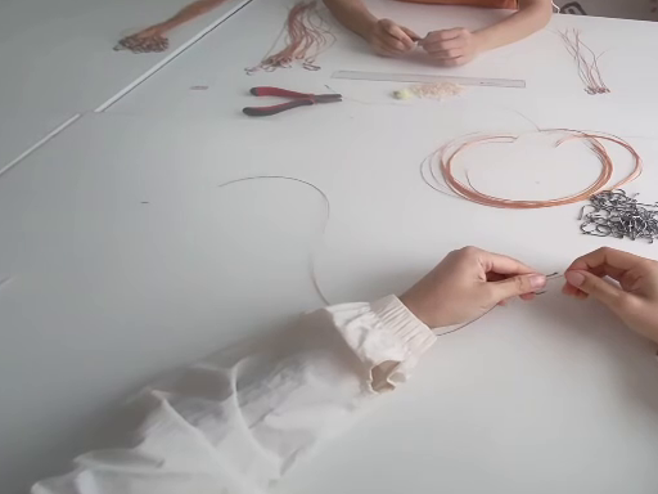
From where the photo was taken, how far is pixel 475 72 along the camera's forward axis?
0.63 m

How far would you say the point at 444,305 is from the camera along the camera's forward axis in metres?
0.32

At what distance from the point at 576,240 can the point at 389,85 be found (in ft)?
1.48

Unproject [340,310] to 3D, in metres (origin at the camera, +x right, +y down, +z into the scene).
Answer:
(0.011, 0.060, 0.338)

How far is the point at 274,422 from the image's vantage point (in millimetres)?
323

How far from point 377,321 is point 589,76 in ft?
2.14

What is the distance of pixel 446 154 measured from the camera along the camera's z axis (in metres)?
0.51

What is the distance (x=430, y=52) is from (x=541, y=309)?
0.59 m

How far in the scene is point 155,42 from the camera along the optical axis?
0.81 metres

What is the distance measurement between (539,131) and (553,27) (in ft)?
1.56

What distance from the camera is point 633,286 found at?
285mm

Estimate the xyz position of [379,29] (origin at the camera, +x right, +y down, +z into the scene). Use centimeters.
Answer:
(5.8, -45.7, 64.3)

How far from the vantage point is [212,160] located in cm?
59.0

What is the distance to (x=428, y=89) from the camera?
0.61m

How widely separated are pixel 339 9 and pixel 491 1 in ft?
1.04

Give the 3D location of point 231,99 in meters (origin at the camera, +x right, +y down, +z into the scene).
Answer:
(-0.130, -0.279, 0.680)

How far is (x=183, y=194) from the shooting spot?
1.849 feet
